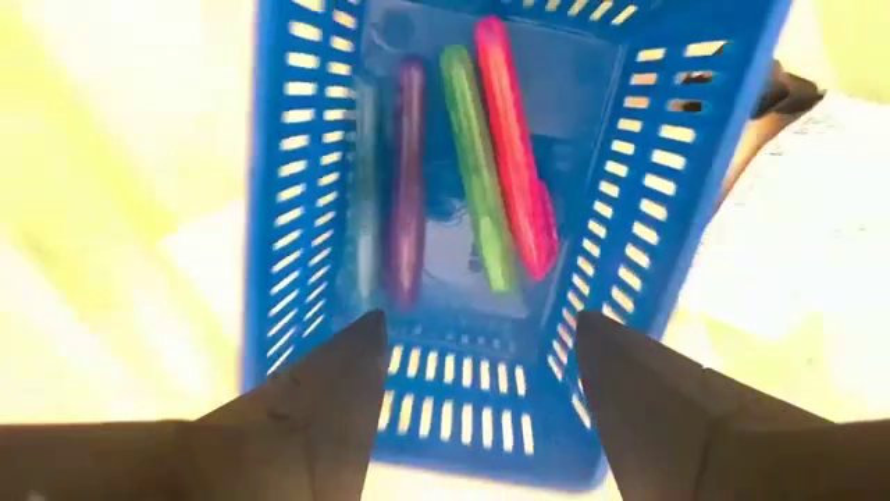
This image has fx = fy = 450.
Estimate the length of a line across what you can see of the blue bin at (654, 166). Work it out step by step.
True span ≈ 11.4 cm
Opposite edges: (247, 226), (699, 246)
Span in the image = √((699 − 247)² + (246 − 226)²) = 452 px
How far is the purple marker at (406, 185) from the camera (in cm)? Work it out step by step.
True span ≈ 8.8 cm
Opposite edges: (406, 63), (406, 305)
Span in the image = 305 − 63 = 242 px
Depth = focal length × true span ÷ span in the image = 450 × 8.8 ÷ 242 = 16.4 cm
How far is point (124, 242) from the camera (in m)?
0.179
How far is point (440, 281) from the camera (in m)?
0.178
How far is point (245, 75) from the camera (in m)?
0.157
